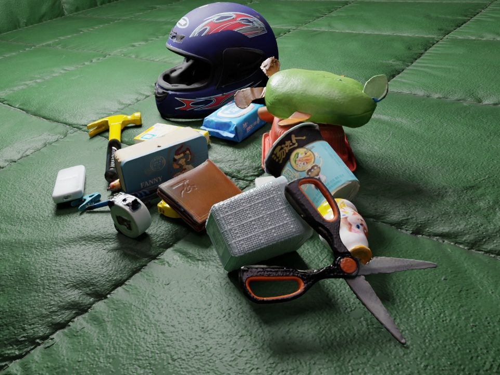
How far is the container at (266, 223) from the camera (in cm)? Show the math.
Edges: (223, 267), (312, 228)
Real size: about 13.1 cm
Size in pixels = sqrt((312 - 223)^2 + (267 - 228)^2) = 97 px
Focal length: about 480 px
Distance from the camera = focal length * real size / size in pixels = 480 * 13.1 / 97 = 64.8 cm
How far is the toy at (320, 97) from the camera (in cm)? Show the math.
Edges: (236, 92), (373, 113)
Real size: about 24.5 cm
Size in pixels = sqrt((373 - 236)^2 + (113 - 92)^2) = 139 px
Distance from the camera = focal length * real size / size in pixels = 480 * 24.5 / 139 = 84.6 cm
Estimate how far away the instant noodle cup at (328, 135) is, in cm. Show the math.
Edges: (261, 148), (353, 153)
Real size: about 17.1 cm
Size in pixels = sqrt((353 - 261)^2 + (153 - 148)^2) = 92 px
Distance from the camera = focal length * real size / size in pixels = 480 * 17.1 / 92 = 89.2 cm
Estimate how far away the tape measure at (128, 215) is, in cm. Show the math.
Edges: (130, 194), (130, 238)
Real size: about 6.8 cm
Size in pixels = 238 - 194 = 44 px
Distance from the camera = focal length * real size / size in pixels = 480 * 6.8 / 44 = 74.2 cm
